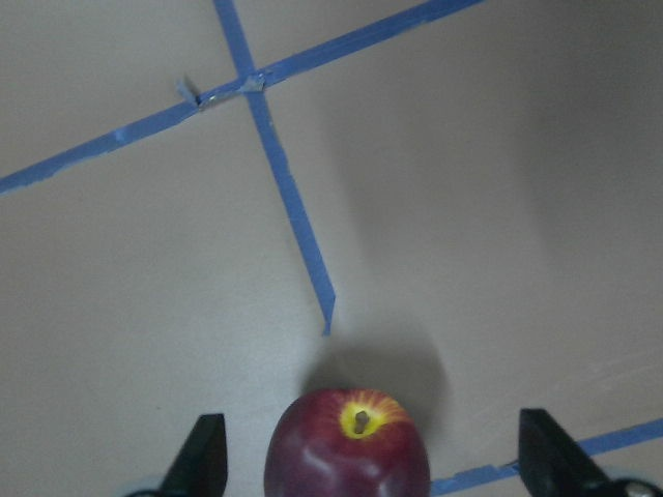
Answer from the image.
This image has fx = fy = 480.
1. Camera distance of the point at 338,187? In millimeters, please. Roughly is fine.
252
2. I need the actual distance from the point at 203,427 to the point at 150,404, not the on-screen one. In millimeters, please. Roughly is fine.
162
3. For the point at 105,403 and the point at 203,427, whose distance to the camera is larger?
point at 105,403
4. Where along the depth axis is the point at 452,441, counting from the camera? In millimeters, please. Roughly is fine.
259
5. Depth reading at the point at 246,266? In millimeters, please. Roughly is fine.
262
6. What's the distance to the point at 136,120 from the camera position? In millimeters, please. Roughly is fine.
259
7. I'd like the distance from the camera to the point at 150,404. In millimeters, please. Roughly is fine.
276
